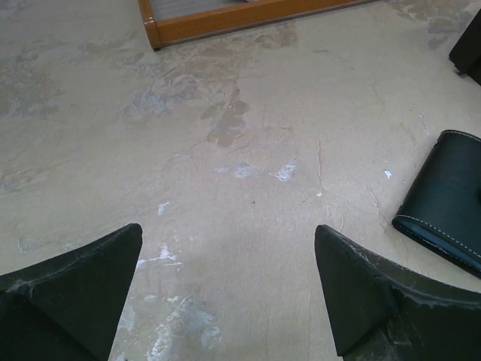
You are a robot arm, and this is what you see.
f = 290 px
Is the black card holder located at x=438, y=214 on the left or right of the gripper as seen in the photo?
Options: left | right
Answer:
right
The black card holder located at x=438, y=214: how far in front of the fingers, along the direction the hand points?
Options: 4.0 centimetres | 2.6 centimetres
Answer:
4.0 centimetres
